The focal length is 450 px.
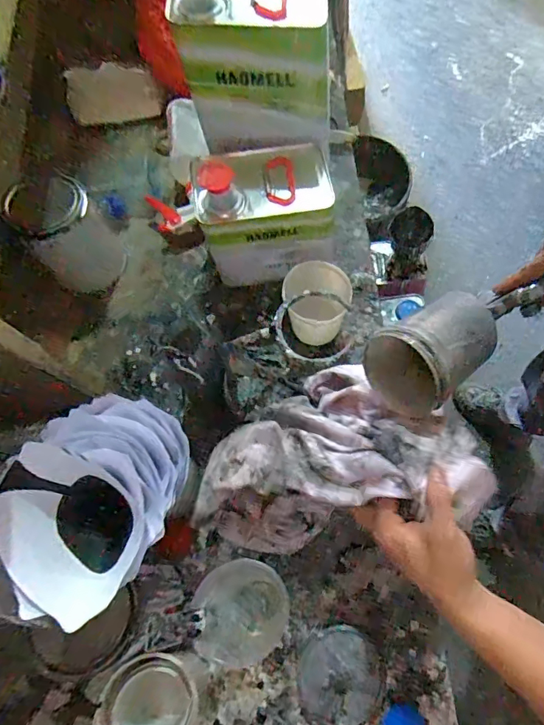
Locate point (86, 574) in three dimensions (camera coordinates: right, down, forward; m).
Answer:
(-0.151, 0.184, 0.409)

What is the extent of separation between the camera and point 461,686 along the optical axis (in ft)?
1.51

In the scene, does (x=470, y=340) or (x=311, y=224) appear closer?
(x=470, y=340)

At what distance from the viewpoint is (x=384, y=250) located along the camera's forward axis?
89.3 centimetres

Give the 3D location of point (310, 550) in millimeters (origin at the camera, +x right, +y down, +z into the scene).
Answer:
(54, 238, 547)

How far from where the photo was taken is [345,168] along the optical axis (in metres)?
0.82

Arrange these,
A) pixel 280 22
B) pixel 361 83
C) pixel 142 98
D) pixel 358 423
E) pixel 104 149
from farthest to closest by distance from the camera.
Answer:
pixel 361 83 > pixel 142 98 > pixel 104 149 > pixel 280 22 > pixel 358 423

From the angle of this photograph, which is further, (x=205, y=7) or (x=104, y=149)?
(x=104, y=149)

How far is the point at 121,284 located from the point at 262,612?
0.51m

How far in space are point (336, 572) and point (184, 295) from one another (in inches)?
17.90

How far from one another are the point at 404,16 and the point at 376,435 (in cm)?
213.0

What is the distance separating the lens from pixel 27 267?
683 mm

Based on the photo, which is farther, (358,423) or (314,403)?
(314,403)

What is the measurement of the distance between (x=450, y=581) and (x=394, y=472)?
9.9 centimetres

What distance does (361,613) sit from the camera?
1.676ft

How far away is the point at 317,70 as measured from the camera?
0.55 m

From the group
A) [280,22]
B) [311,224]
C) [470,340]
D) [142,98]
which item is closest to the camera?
[470,340]

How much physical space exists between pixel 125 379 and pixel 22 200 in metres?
0.26

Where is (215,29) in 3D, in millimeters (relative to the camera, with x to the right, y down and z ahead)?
(-52, -357, 528)

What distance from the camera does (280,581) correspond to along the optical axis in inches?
21.15

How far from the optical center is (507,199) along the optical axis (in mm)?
1503

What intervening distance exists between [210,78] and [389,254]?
0.45 meters

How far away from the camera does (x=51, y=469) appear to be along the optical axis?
1.407ft
